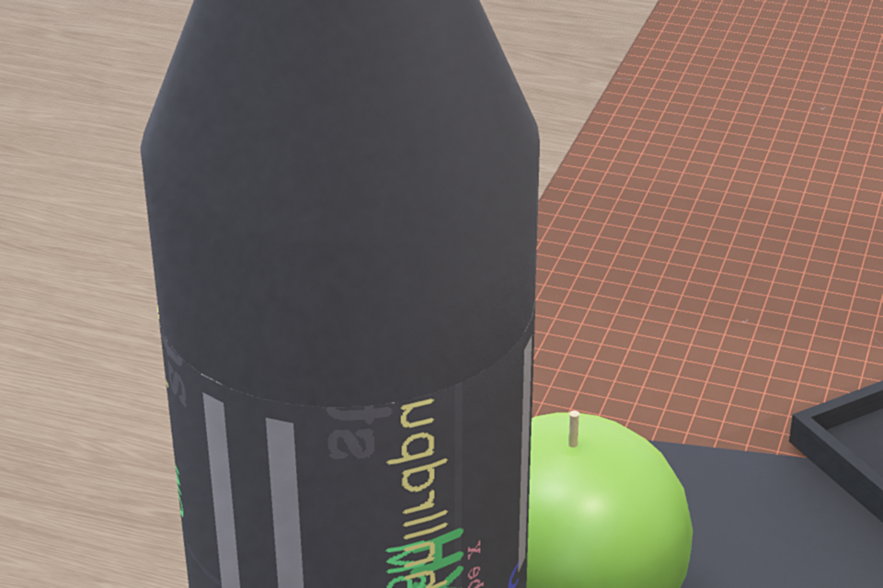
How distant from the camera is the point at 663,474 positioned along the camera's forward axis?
461mm

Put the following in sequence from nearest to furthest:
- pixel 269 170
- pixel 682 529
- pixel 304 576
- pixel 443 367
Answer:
pixel 269 170, pixel 443 367, pixel 304 576, pixel 682 529

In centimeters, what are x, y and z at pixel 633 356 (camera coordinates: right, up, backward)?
(6.5, -2.1, -59.8)

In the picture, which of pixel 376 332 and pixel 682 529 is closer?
pixel 376 332

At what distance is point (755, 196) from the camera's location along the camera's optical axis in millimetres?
687

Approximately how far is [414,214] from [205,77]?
4.4 centimetres

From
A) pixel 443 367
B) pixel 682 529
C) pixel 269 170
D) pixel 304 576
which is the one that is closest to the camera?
pixel 269 170

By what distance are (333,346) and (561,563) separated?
5.78 inches

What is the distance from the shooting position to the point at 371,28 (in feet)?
0.981

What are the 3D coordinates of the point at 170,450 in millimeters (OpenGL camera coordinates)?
(-261, -151, -1696)

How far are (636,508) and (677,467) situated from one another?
100mm

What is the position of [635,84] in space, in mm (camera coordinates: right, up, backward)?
(84, 91, -767)

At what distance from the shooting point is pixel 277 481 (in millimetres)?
337

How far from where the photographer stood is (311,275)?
0.309m

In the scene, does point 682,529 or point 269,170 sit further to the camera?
point 682,529

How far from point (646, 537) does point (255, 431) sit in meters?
0.149

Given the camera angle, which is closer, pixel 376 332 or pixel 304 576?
pixel 376 332

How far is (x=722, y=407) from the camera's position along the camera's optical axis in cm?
57.4

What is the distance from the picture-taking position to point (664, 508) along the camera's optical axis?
0.453 meters

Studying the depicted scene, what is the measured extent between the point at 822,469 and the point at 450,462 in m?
0.235

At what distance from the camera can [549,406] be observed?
57.5cm

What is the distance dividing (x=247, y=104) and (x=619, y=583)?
0.193 m

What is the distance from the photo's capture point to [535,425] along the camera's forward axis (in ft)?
1.534
